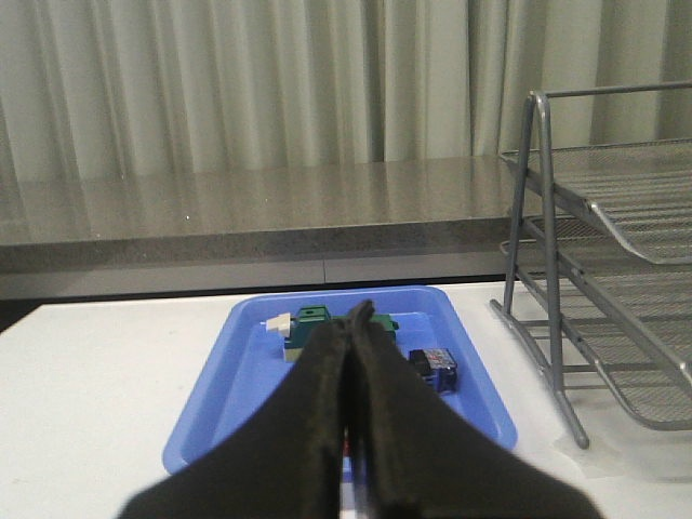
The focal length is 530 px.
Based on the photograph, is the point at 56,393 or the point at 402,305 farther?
the point at 402,305

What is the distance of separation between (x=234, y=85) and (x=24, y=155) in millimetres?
525

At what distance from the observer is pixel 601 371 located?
0.393m

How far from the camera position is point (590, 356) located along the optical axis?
40.6cm

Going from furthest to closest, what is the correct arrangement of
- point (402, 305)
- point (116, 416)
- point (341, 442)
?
1. point (402, 305)
2. point (116, 416)
3. point (341, 442)

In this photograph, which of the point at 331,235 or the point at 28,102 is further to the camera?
the point at 28,102

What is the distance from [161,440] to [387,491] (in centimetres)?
45.4

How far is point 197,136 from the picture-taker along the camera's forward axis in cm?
126.9

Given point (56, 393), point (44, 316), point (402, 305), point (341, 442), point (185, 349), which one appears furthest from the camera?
point (44, 316)

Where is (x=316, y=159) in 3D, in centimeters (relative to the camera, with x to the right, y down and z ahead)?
(-7.3, -18.3, 127.6)

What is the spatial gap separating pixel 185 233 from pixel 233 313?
0.179 metres

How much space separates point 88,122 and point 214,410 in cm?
101.9

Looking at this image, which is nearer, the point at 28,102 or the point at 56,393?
the point at 56,393

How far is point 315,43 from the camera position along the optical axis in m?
1.207

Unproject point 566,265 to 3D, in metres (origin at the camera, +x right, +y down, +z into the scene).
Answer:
(0.182, 0.025, 0.443)

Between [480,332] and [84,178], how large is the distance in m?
1.067

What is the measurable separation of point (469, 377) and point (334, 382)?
15.98 inches

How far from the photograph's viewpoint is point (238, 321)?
24.33 inches

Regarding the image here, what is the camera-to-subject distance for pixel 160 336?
651 millimetres

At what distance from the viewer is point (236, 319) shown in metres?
0.620

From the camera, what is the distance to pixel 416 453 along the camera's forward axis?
68 millimetres

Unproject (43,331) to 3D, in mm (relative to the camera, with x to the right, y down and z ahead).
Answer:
(-391, 124, 690)

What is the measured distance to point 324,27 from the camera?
1218 millimetres
